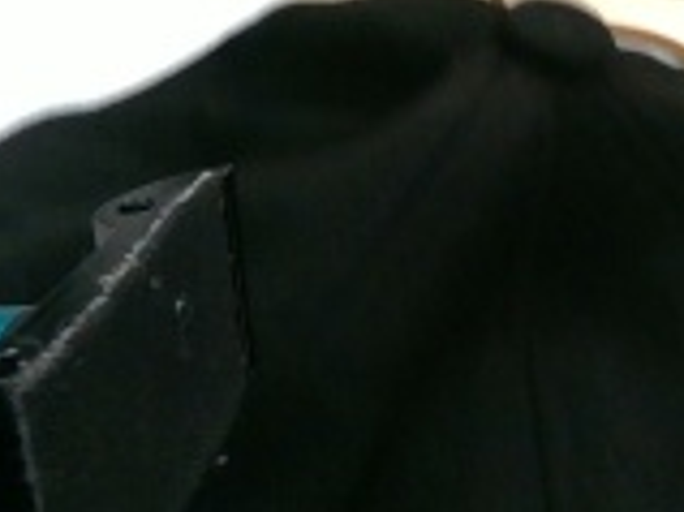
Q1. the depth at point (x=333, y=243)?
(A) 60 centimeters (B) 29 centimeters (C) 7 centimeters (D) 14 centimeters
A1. D

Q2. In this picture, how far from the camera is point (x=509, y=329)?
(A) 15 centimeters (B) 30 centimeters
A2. A

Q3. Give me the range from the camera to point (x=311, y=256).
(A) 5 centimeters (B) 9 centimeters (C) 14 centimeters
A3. C

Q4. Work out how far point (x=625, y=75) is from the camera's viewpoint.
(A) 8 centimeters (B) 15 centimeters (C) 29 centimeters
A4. B

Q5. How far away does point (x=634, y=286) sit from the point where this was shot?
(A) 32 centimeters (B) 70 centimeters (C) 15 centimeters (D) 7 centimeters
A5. C

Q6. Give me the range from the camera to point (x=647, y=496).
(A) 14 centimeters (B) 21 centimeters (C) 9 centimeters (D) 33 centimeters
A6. A

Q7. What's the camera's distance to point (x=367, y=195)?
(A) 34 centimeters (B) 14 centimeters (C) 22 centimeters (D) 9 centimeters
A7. B

